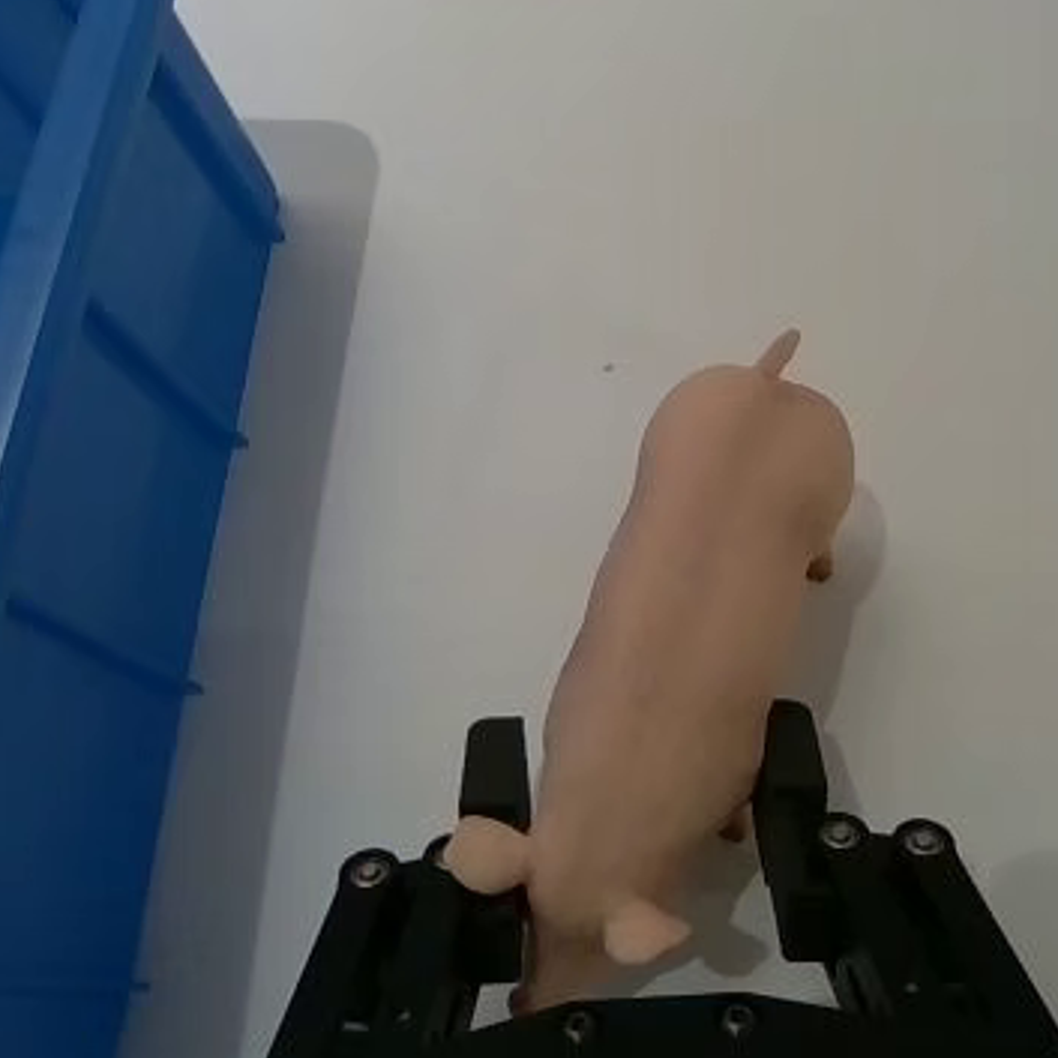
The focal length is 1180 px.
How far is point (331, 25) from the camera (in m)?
0.273
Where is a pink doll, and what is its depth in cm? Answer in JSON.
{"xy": [699, 576], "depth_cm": 15.1}
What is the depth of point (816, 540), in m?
0.166
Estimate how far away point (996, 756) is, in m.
0.186
